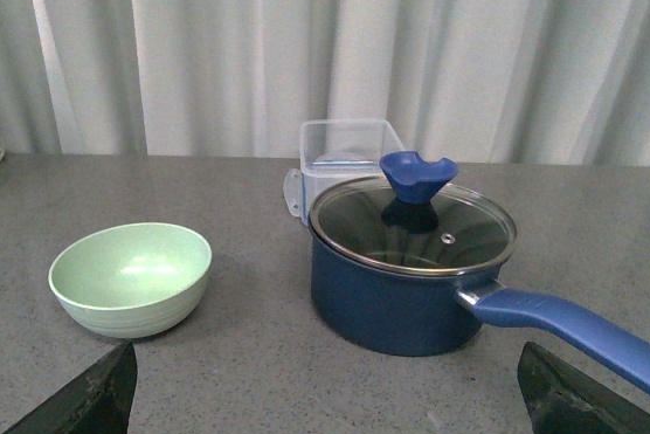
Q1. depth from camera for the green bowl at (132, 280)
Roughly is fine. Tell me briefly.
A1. I'd estimate 18 in.

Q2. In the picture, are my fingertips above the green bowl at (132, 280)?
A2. No.

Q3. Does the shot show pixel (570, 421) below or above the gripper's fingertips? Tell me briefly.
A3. In the shot, pixel (570, 421) is below the gripper's fingertips.

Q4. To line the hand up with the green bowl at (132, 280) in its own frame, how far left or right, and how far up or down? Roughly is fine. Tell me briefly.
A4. You'd move 6 in left and 7 in down.

